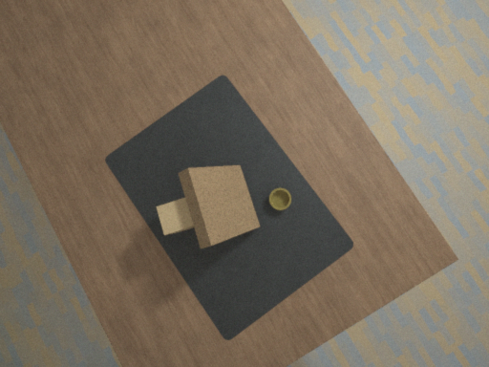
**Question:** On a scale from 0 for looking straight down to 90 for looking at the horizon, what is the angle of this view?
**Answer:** Roughly 7 degrees

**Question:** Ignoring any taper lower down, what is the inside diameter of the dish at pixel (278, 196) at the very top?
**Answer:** Roughly 4 centimeters

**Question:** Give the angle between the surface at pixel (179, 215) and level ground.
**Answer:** Roughly 0 degrees

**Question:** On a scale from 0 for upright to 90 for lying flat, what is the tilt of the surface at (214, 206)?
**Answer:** Roughly 35 degrees

